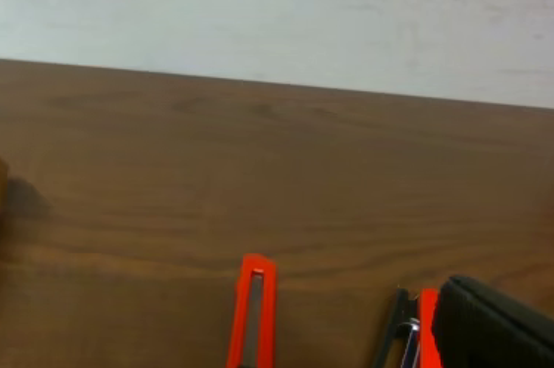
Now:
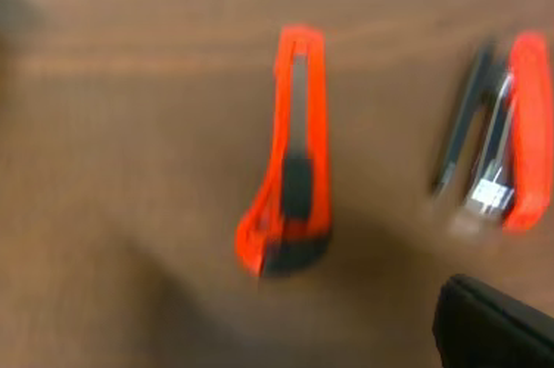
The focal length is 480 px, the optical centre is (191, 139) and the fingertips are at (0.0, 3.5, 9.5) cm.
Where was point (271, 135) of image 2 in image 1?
[227, 348]
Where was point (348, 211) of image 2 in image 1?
out of view
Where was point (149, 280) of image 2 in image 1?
out of view
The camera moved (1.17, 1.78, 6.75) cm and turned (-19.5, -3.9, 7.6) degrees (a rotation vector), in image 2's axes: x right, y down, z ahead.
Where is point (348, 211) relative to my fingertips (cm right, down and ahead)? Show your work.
Match in image 1: out of view, so can't triangulate
Depth by eye ~ 20.8 cm
Right of the camera = (x - centre x) * depth / focal length = (348 - 191) * 20.8 / 480 = 6.8 cm
Down from the camera = (y - centre y) * depth / focal length = (211 - 139) * 20.8 / 480 = 3.1 cm
From the fingertips = (right, down, depth) - fingertips = (6.8, 3.1, 20.8) - (0.0, 3.5, 9.5) = (6.8, -0.4, 11.3) cm
Between the fingers? no
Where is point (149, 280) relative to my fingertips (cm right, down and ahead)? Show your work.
Match in image 1: out of view, so can't triangulate
Depth by eye ~ 19.3 cm
Right of the camera = (x - centre x) * depth / focal length = (149 - 191) * 19.3 / 480 = -1.7 cm
Down from the camera = (y - centre y) * depth / focal length = (280 - 139) * 19.3 / 480 = 5.7 cm
From the fingertips = (right, down, depth) - fingertips = (-1.7, 5.7, 19.3) - (0.0, 3.5, 9.5) = (-1.7, 2.2, 9.8) cm
Between the fingers? no
